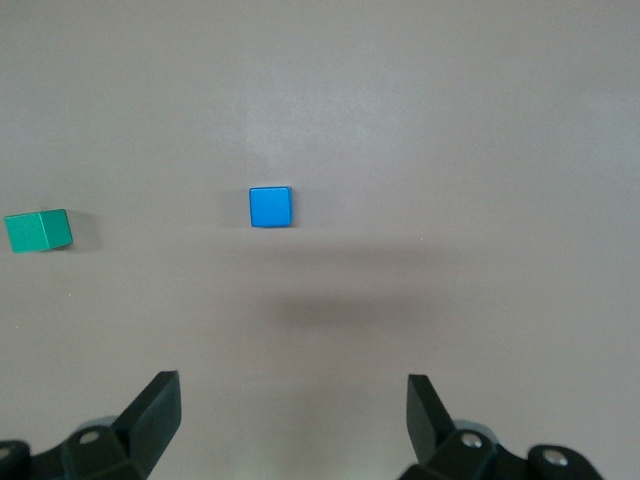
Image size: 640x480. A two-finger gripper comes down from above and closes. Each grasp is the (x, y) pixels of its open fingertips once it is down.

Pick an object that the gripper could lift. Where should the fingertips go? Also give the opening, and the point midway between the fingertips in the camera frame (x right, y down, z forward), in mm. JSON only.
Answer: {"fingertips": [[246, 205], [299, 205]], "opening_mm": 73, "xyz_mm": [-68, -49, 525]}

